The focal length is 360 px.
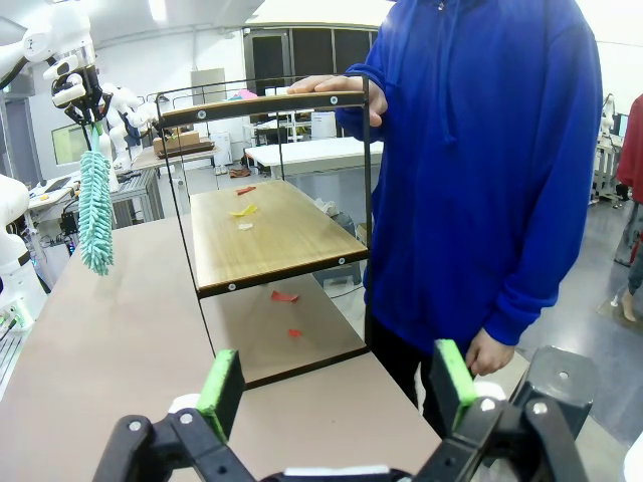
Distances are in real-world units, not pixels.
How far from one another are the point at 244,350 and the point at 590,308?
208.6cm

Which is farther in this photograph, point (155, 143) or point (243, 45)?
point (243, 45)

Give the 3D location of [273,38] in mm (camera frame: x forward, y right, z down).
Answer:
(5841, -896, -3894)

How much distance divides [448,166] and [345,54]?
7.205m

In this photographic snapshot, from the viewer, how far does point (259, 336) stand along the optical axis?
544 millimetres

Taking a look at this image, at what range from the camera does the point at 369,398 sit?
420 mm

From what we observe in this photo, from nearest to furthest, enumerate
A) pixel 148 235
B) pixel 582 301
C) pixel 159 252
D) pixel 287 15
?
pixel 159 252 < pixel 148 235 < pixel 582 301 < pixel 287 15

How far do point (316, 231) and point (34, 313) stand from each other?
880 mm

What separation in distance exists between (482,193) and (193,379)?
459 mm

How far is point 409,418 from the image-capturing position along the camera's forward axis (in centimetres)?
38.5

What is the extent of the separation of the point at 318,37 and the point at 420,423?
720.7cm

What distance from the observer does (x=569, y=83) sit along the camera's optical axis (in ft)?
1.005

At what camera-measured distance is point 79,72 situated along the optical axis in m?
0.599

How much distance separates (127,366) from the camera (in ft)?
1.579

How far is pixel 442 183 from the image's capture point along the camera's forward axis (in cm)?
45.1

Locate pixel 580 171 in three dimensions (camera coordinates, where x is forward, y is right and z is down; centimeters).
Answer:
(33.3, 29.5, -9.0)

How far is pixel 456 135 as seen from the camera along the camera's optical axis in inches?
16.36

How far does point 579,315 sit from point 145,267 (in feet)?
6.908

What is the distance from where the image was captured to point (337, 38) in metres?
6.307

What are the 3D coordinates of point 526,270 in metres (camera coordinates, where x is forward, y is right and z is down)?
(0.410, 0.261, 0.027)

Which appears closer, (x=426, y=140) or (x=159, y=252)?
(x=426, y=140)

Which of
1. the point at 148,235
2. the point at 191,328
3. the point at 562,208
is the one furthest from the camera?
the point at 148,235

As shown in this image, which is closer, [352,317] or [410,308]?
[410,308]
